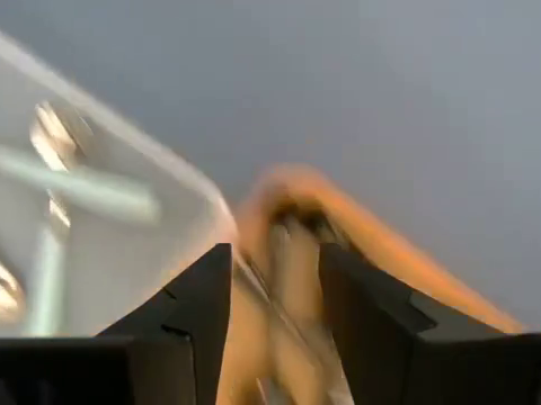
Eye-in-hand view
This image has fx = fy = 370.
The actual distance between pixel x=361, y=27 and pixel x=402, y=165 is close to 3.2 inches.
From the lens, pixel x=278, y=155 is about 8.2 inches away.
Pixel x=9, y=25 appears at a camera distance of 7.1 inches.
